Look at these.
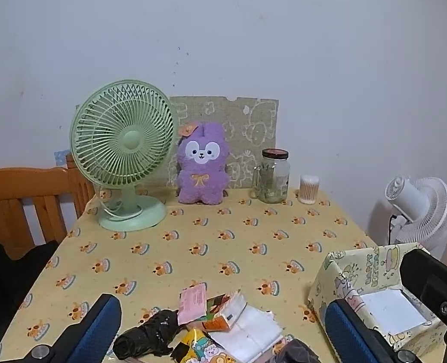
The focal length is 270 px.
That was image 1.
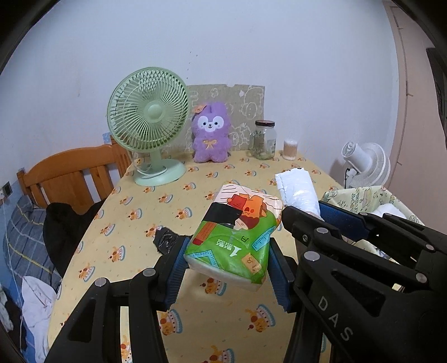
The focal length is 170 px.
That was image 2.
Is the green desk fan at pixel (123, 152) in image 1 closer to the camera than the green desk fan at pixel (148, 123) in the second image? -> no
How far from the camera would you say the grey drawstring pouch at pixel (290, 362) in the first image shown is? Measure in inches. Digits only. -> 8.6
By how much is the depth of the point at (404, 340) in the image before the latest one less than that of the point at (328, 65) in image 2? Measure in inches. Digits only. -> 13.7
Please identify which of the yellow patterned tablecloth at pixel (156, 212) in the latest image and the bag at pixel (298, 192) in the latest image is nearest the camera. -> bag
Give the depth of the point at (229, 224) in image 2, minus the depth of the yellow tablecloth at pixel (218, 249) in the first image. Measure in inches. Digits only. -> -15.3
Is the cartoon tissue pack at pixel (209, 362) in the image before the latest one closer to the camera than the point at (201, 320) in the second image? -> no
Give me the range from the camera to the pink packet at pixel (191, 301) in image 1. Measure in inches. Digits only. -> 13.3
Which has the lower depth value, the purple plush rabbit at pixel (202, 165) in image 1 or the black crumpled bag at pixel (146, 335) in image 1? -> black crumpled bag
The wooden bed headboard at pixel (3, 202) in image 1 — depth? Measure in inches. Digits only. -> 27.3
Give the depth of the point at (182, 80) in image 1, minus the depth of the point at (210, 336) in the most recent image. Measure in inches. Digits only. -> 21.7
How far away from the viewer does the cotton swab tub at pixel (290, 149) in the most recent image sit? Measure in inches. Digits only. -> 23.8
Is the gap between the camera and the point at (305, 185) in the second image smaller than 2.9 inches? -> no
